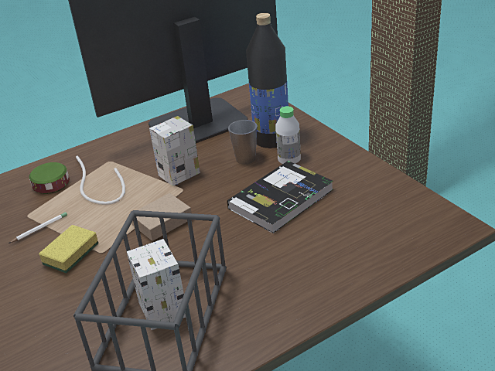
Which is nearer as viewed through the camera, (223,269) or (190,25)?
(223,269)

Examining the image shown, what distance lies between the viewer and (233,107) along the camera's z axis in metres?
1.751

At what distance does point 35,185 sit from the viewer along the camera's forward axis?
4.924ft

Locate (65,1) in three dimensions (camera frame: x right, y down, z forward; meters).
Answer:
(-1.369, -1.381, 5.041)

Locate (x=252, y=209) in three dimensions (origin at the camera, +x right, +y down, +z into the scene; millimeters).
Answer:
(10, 48, 1364)

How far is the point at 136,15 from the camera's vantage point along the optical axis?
1.489 m

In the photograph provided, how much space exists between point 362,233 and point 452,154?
5.820 feet

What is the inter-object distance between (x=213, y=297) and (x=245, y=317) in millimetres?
69

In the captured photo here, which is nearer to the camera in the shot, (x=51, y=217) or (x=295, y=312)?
(x=295, y=312)

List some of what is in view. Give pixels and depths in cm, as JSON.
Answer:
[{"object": "pencil", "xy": [39, 227], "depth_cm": 139.6}, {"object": "book", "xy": [280, 195], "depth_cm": 139.3}]

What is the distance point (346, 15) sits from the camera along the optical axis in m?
4.360

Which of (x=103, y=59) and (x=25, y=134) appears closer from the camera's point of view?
(x=103, y=59)

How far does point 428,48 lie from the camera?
226.4cm

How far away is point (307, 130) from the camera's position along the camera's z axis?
5.401 ft

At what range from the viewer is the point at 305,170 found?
4.798 ft

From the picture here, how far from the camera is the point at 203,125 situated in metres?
1.688

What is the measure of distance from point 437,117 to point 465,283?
113.7 centimetres

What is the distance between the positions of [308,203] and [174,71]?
485mm
